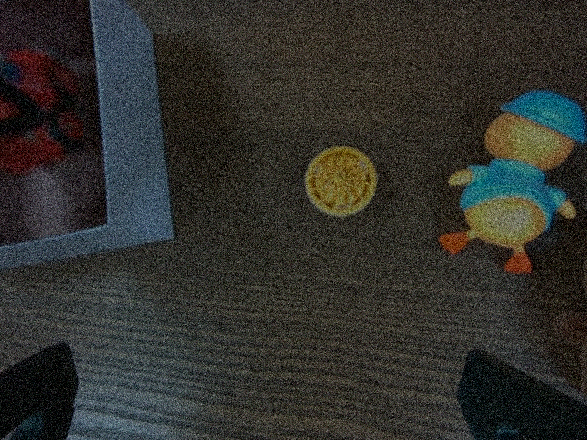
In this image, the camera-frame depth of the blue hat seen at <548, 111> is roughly 25 cm.
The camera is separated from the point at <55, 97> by 30 cm.
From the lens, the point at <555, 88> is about 30 cm away.
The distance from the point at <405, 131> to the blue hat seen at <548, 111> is 9 cm.
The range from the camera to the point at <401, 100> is 31 cm.
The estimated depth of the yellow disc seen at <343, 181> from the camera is 29 cm.
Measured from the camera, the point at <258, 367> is 30 cm away.
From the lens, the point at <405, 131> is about 31 cm away.
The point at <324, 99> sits 32 cm from the camera.
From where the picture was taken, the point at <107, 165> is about 24 cm away.
